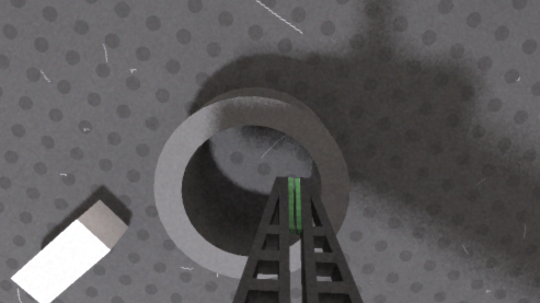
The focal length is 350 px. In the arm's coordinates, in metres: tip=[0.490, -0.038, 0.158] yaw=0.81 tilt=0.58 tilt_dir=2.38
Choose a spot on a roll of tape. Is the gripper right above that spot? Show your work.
Roll of tape: at (218, 225)
Where the gripper would land: (283, 126)
Gap right in the image ≈ -0.039 m
Gap up in the image ≈ -0.059 m
Image right, in the arm's axes = (cos(yaw), sin(yaw)) = (cos(0.81), sin(0.81)) = (0.689, 0.724)
Image up, in the arm's axes = (-sin(yaw), cos(yaw)) = (-0.724, 0.689)
Move = gap right × image right + gap up × image up = -0.039 × (0.689, 0.724) + (-0.059) × (-0.724, 0.689) = (0.016, -0.069) m
New position = tip + move = (0.490, -0.038) + (0.016, -0.069) = (0.506, -0.107) m
Length of the move = √(0.016² + (-0.069)²) = 0.071 m
Lined up (within 0.02 m)? 0.071 ≥ 0.02, so no
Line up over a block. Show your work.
Block: at (71, 253)
Where the gripper would land: (283, 126)
Gap right in the image ≈ -0.129 m
Gap up in the image ≈ -0.080 m
Image right, in the arm's axes = (cos(yaw), sin(yaw)) = (cos(0.81), sin(0.81)) = (0.689, 0.724)
Image up, in the arm's axes = (-sin(yaw), cos(yaw)) = (-0.724, 0.689)
Move = gap right × image right + gap up × image up = -0.129 × (0.689, 0.724) + (-0.080) × (-0.724, 0.689) = (-0.031, -0.149) m
New position = tip + move = (0.490, -0.038) + (-0.031, -0.149) = (0.459, -0.187) m
Length of the move = √((-0.031)² + (-0.149)²) = 0.152 m
Lined up before the move (within 0.02 m)? 0.152 ≥ 0.02, so no
